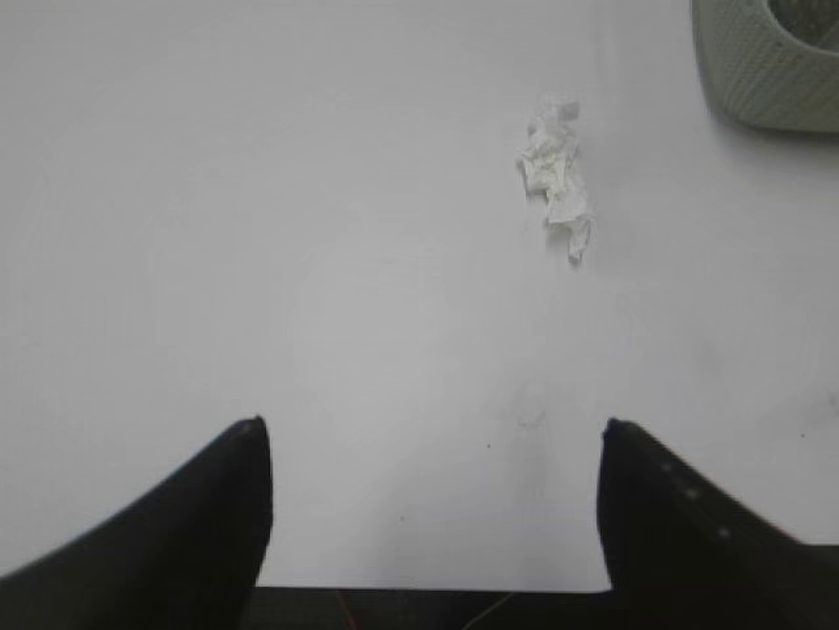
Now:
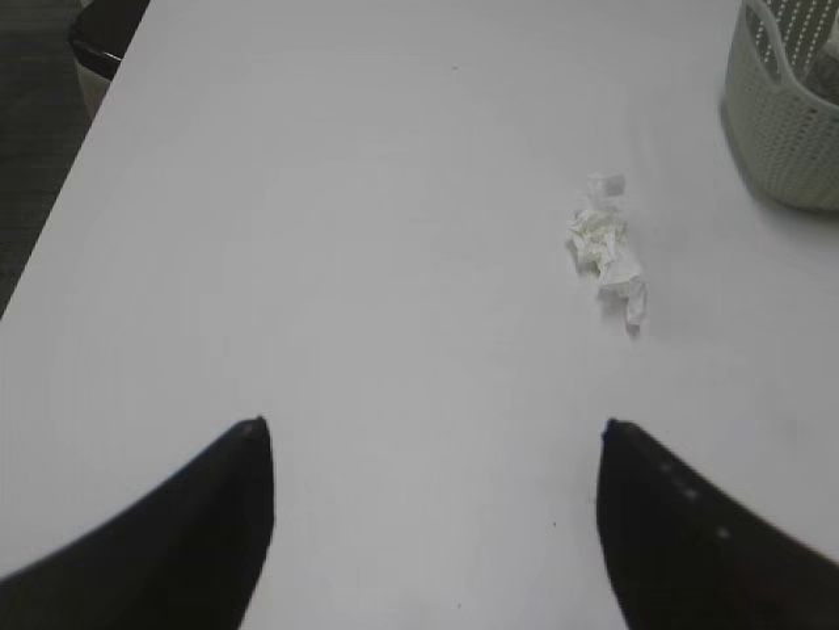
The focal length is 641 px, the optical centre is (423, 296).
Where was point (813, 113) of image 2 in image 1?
[779, 46]
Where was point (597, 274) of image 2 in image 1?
[545, 201]
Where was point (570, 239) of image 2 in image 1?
[521, 161]
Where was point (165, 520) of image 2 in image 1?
on the gripper
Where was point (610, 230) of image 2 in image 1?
[561, 157]
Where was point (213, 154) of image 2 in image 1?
[137, 44]
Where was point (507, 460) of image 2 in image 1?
[449, 390]
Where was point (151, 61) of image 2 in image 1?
out of view
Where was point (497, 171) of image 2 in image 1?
[450, 73]
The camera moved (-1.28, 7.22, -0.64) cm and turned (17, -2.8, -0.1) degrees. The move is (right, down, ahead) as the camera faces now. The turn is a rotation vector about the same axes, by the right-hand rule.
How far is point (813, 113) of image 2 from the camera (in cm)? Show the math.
Match in image 1: (779, 46)
Lens distortion: small
Without the rotation = (779, 46) rotated by (-17, 2.8, 0.1) degrees = (796, 245)
Disparity in y = 245 - 113 = 132 px
Pixels from centre = 245 - 296 = -51 px
Depth = (focal length * move down - pixels from centre * move ahead) / disparity = (641 * 7.22 - (-51) * (-0.64)) / 132 = (4628.02 - 32.64) / 132 = 4595.38 / 132 = 34.8 cm
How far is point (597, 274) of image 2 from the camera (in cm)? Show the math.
Match in image 1: (545, 201)
Lens distortion: small
Without the rotation = (545, 201) rotated by (-17, 2.8, 0.1) degrees = (578, 393)
Disparity in y = 393 - 274 = 119 px
Pixels from centre = 393 - 296 = 97 px
Depth = (focal length * move down - pixels from centre * move ahead) / disparity = (641 * 7.22 - 97 * (-0.64)) / 119 = (4628.02 - (-62.08)) / 119 = 4690.1 / 119 = 39.4 cm
